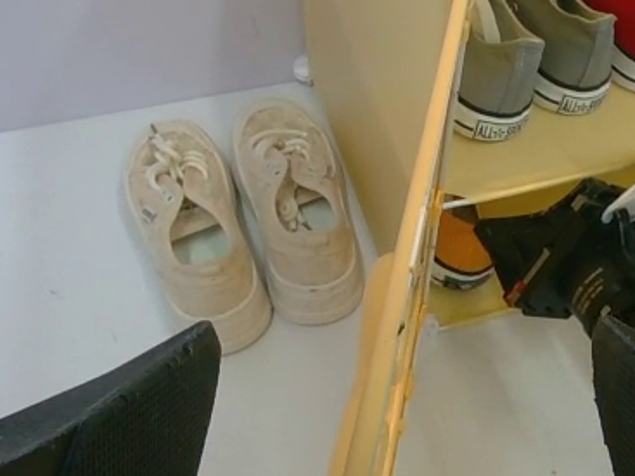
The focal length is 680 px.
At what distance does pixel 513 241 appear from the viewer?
465mm

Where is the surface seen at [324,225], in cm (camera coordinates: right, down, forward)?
(0.7, -1.0, 57.1)

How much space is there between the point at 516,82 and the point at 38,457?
410 mm

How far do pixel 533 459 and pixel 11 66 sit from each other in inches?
23.58

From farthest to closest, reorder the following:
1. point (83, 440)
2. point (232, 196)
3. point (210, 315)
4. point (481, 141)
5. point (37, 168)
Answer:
point (37, 168), point (232, 196), point (210, 315), point (481, 141), point (83, 440)

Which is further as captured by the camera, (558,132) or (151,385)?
(558,132)

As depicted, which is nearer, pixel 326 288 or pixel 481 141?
pixel 481 141

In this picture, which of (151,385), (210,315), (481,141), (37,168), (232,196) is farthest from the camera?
(37,168)

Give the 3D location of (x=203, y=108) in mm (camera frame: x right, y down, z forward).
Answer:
(-120, -139, 748)

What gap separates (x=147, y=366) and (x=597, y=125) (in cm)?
43.5

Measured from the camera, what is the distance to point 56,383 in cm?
55.6

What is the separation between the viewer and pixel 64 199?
680 mm

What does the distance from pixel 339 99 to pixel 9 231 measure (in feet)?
1.079

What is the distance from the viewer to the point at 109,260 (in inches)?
24.77

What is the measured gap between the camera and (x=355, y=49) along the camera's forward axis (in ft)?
1.683

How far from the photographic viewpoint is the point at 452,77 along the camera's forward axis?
21.7 cm

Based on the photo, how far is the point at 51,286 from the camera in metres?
0.616

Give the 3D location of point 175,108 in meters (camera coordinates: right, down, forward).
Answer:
(-0.150, -0.139, 0.752)

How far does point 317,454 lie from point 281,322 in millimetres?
120

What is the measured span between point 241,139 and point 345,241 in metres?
0.158

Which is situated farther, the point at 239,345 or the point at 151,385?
the point at 239,345

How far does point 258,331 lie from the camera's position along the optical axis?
0.559 metres

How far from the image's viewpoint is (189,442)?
132mm
